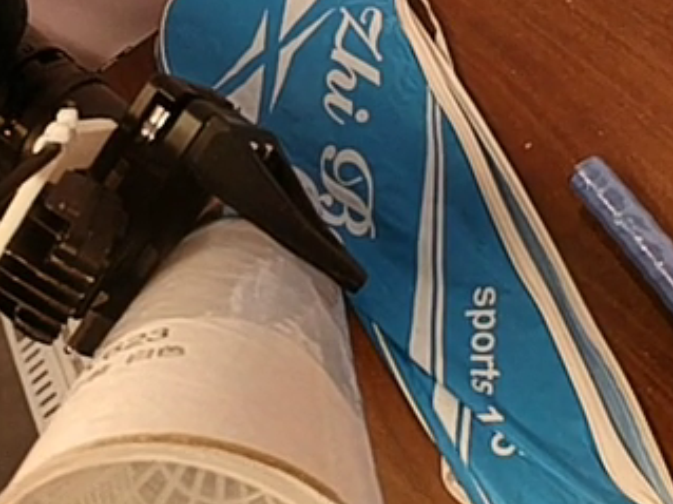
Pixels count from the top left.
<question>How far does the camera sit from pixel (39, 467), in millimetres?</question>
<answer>~88 millimetres.</answer>
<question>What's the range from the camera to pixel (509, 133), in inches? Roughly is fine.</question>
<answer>~20 inches.</answer>
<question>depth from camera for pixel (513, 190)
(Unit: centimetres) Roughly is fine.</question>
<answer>~47 centimetres.</answer>
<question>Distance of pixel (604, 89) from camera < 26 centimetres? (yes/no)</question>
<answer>No.</answer>
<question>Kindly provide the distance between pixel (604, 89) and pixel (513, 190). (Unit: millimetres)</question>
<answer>~116 millimetres.</answer>
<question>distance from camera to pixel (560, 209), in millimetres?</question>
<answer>~460 millimetres.</answer>
